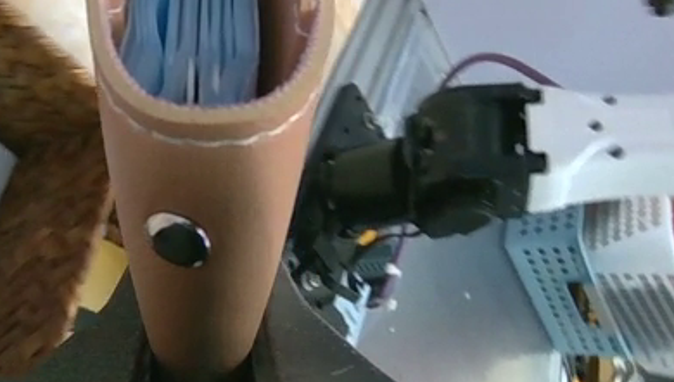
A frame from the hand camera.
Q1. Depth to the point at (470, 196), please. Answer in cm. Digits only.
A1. 47.5

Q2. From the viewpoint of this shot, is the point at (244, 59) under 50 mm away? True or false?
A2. false

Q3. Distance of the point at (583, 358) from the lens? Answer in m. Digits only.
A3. 1.029

